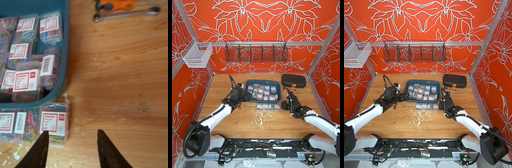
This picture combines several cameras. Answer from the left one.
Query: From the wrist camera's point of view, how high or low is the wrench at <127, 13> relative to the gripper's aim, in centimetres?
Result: 12 cm up.
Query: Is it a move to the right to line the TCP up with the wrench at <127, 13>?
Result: Yes.
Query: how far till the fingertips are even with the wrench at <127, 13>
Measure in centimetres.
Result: Roughly 19 cm.
